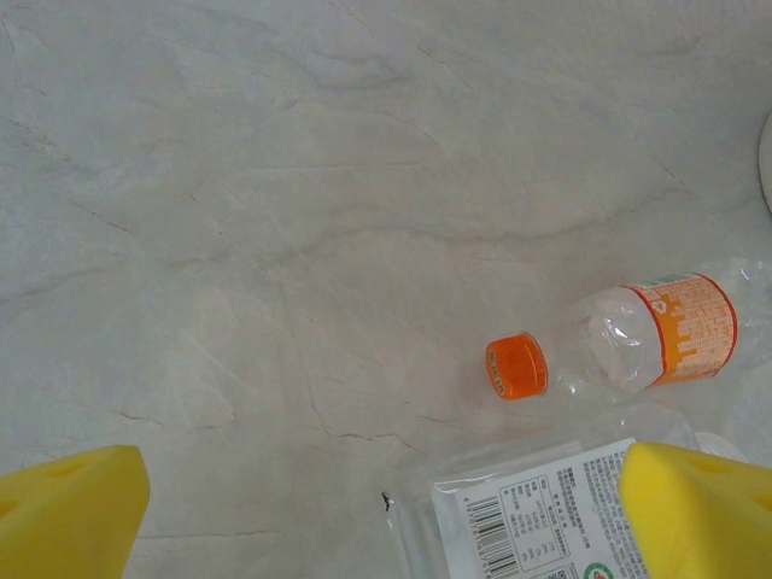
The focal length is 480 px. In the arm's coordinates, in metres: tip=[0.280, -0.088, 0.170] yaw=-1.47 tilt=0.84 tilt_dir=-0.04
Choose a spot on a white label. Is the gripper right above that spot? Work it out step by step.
White label: at (531, 513)
Going straight down, the gripper lands at: (333, 474)
Error right in the image ≈ 0.077 m
Error up in the image ≈ -0.016 m
Image right, in the arm's axes = (cos(yaw), sin(yaw)) = (cos(-1.47), sin(-1.47)) = (0.101, -0.995)
Image up, in the arm's axes = (-sin(yaw), cos(yaw)) = (0.995, 0.101)
Move = error right × image right + error up × image up = 0.077 × (0.101, -0.995) + (-0.016) × (0.995, 0.101) = (-0.008, -0.078) m
Goal = tip + move = (0.280, -0.088) + (-0.008, -0.078) = (0.272, -0.166) m
Distance to move = √((-0.008)² + (-0.078)²) = 0.078 m
Lined up (within 0.02 m)? 0.078 ≥ 0.02, so no
